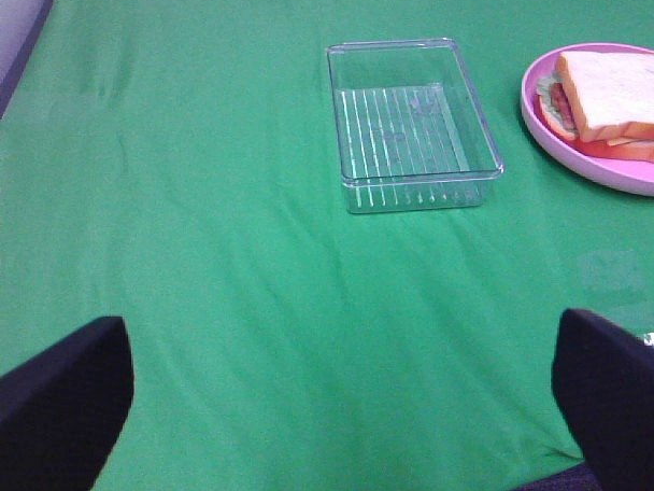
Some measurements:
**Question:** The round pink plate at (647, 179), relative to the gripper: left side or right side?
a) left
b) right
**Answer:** b)

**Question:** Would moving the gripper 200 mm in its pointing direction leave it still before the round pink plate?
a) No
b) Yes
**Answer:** b)

